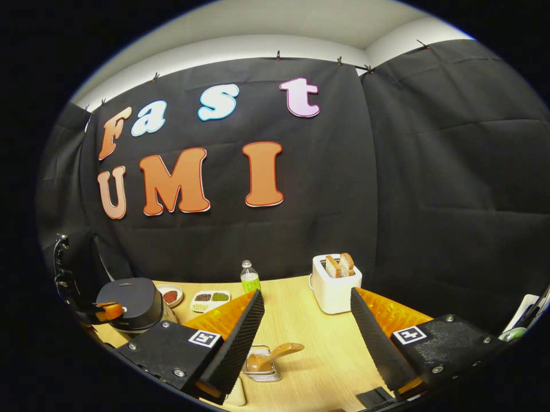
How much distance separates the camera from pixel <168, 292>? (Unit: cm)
64.2
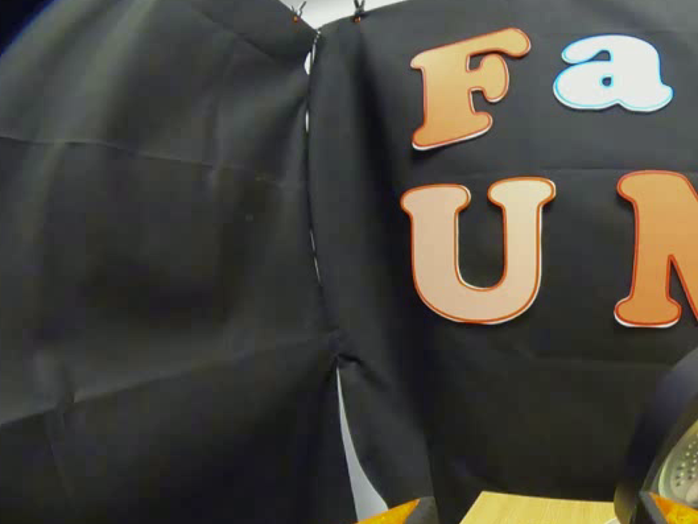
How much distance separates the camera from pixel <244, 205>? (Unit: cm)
86.0
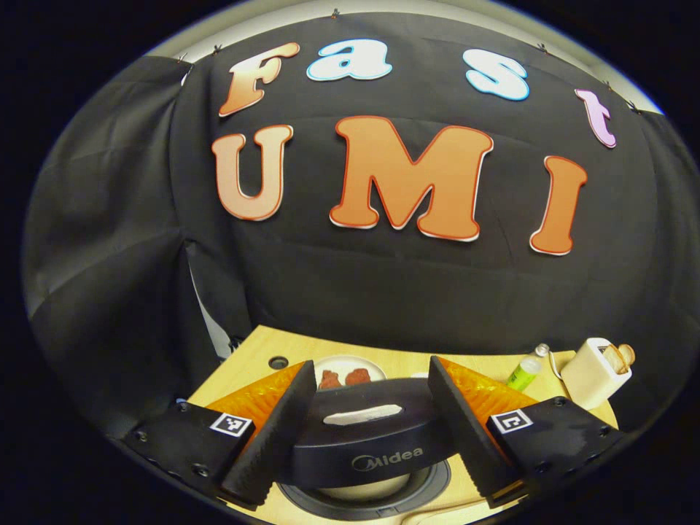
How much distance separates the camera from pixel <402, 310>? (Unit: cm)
61.8
